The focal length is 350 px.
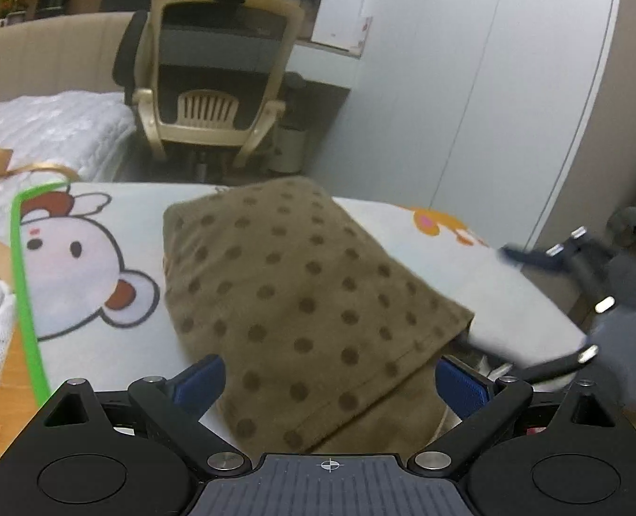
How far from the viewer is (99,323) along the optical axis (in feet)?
0.755

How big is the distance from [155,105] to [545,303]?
1168 mm

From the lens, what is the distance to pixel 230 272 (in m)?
0.208

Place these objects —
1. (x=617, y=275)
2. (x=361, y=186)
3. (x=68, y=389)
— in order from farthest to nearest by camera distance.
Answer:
1. (x=361, y=186)
2. (x=617, y=275)
3. (x=68, y=389)

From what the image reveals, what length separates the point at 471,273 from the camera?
1.365 ft

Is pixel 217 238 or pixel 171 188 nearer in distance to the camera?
pixel 217 238

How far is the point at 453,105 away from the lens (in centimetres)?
96.7

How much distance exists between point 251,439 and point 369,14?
5.845 feet

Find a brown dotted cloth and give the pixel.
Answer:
(309, 293)

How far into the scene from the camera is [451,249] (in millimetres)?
451

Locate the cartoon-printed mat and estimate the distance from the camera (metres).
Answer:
(93, 255), 0.283 metres

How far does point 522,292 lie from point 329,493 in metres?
0.442

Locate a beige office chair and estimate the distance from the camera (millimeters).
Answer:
[206, 76], 1000 millimeters

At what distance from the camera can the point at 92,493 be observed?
41 millimetres

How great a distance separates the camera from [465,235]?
0.502 m

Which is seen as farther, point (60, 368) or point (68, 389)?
point (60, 368)

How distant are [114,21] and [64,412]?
1.536 m

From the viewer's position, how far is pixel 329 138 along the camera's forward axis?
177.2cm

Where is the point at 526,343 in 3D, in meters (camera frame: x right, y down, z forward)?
(0.219, 0.089, 0.316)

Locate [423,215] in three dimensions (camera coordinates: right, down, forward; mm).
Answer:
(159, -66, 514)
